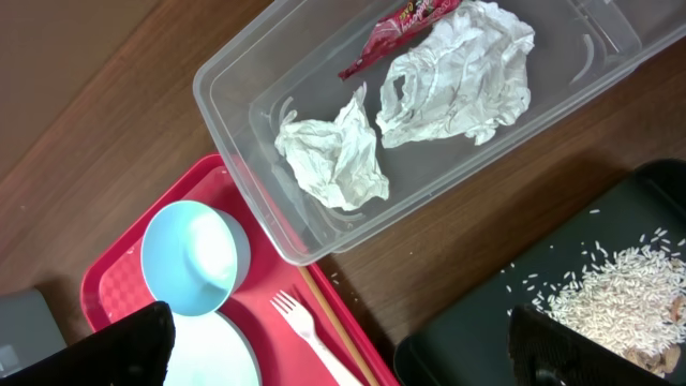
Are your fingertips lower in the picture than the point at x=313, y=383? No
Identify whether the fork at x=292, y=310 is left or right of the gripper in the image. left
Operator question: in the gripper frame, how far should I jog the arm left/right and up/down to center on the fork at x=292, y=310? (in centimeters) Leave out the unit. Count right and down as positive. -5.1, 19.0
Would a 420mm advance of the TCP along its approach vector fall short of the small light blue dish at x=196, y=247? No
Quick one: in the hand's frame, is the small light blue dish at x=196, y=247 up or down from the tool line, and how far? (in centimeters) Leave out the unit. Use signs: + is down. 15.2
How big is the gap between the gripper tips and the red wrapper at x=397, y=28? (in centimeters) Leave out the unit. 29.5
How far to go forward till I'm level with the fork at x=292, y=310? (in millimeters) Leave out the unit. 205
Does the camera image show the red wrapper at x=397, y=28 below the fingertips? No
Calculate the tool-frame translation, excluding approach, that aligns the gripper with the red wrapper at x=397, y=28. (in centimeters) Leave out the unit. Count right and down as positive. 5.1, -7.6
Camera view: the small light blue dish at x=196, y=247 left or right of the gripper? left
